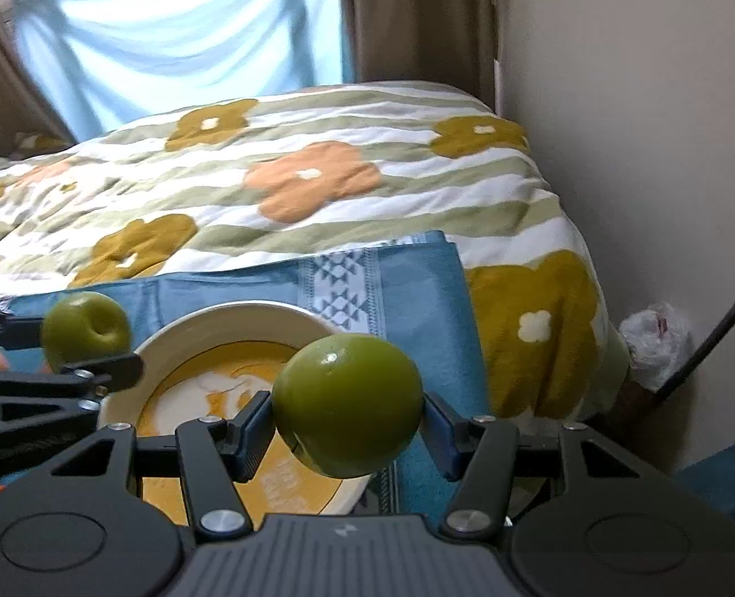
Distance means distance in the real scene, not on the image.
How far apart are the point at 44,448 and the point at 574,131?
1.059 meters

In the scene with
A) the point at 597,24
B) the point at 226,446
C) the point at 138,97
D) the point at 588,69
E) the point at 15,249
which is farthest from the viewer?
the point at 138,97

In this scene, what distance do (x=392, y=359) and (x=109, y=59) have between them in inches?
66.69

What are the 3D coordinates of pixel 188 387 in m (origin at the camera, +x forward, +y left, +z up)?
(0.287, 0.133, -0.067)

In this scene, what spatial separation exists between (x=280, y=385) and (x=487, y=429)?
66mm

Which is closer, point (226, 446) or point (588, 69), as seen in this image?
point (226, 446)

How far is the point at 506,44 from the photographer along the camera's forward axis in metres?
1.072

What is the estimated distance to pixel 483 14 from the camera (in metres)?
1.043

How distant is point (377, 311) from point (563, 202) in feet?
2.833

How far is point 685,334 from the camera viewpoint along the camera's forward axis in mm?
557

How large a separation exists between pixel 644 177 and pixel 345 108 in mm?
737

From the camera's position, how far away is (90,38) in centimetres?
108.1

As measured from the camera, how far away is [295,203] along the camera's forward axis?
2.511 feet

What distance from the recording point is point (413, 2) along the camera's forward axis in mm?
1064

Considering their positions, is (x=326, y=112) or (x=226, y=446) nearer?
(x=226, y=446)

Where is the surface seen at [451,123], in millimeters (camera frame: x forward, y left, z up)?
(942, -207, 424)

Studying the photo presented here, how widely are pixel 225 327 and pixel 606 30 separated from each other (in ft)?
2.857

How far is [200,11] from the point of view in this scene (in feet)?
3.697

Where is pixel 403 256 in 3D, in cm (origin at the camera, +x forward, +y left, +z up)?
(36.7, -3.2, 3.7)

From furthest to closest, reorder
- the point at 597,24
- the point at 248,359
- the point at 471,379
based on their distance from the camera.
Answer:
the point at 597,24, the point at 248,359, the point at 471,379

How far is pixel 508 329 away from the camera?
1.734 ft

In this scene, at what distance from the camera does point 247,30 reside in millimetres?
1213

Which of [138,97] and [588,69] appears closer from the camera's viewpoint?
[588,69]
